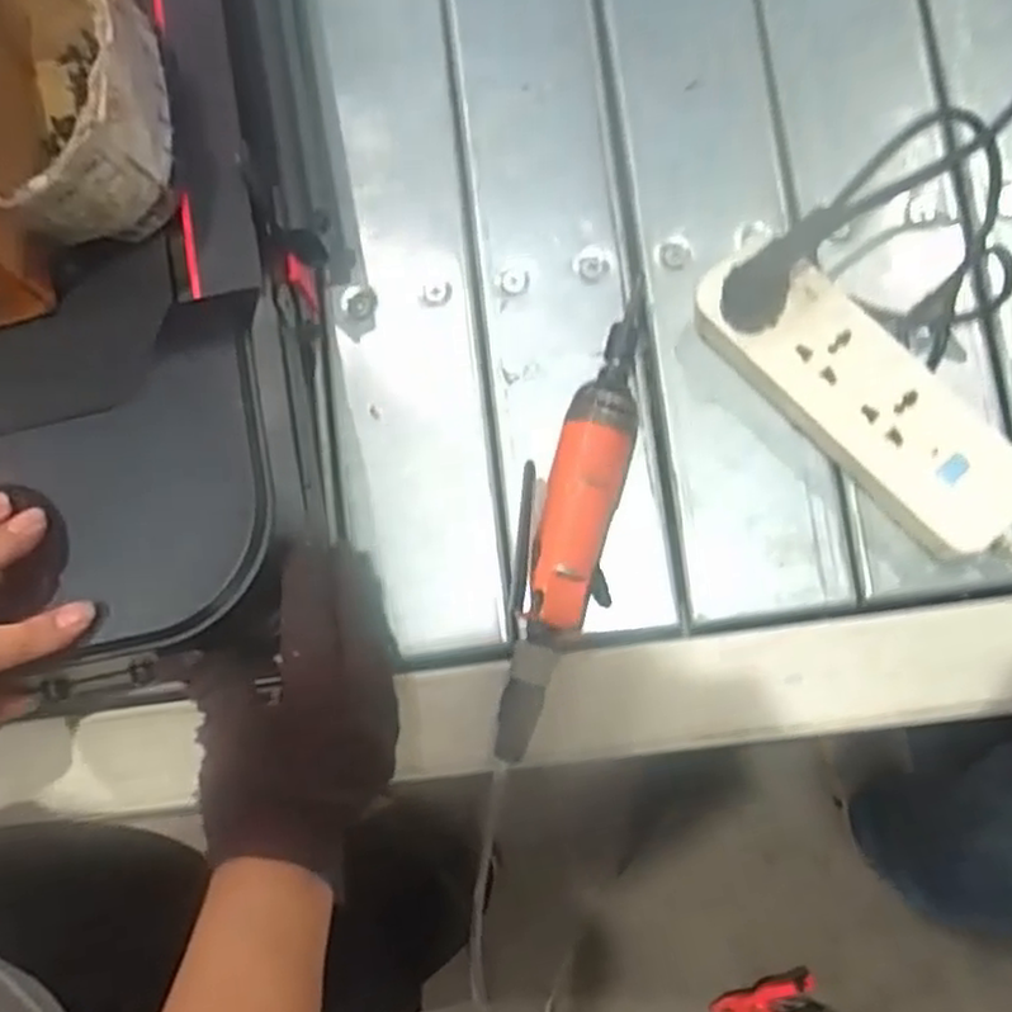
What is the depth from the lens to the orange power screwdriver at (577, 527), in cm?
50.0
